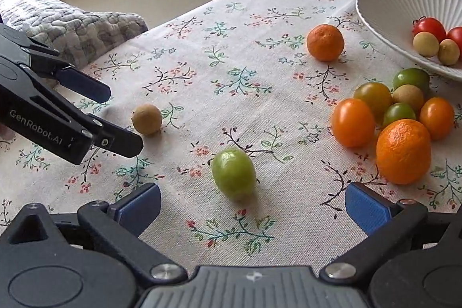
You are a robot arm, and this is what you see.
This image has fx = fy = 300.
Please compare the olive-green tomato at (414, 77) and the quilted grey cushion at (81, 35) and say which is nearer to the camera.
The olive-green tomato
Please compare the white ribbed bowl and the smooth green fruit at (231, 166) and say which is nearer to the camera.
The smooth green fruit
Does the smooth green fruit at (231, 166) measure wider than 1.2 centimetres across? Yes or no?
Yes
